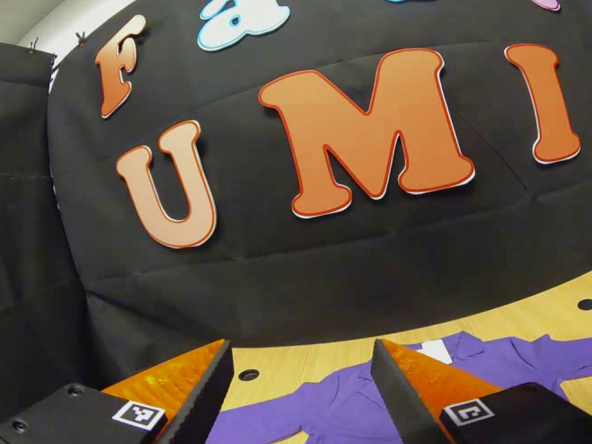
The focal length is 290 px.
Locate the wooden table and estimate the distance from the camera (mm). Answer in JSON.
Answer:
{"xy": [299, 357], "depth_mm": 721}

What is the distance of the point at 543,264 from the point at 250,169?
782 millimetres

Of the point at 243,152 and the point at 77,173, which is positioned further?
the point at 77,173

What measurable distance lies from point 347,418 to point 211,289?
0.53 m

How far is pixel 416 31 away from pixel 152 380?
0.71 m

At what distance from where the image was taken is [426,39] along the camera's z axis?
0.44 meters

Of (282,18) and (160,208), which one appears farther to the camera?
(160,208)

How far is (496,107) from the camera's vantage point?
44.4 centimetres

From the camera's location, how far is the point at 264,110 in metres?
0.58

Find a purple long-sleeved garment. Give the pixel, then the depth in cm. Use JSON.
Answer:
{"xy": [343, 418], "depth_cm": 43.8}

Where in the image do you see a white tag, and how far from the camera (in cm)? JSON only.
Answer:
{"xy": [438, 350], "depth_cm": 55.7}

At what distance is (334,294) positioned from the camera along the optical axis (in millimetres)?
689

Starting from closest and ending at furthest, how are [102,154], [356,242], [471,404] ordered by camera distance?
[471,404], [356,242], [102,154]

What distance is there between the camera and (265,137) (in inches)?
23.58

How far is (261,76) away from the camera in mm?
563

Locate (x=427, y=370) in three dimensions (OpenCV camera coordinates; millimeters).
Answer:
(60, 78, 105)

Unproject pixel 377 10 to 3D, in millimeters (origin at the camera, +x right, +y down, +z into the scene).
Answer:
(179, -529, 449)

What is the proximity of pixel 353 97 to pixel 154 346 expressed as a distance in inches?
43.79

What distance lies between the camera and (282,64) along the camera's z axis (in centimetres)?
54.4

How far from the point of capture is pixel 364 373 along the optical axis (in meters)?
0.57
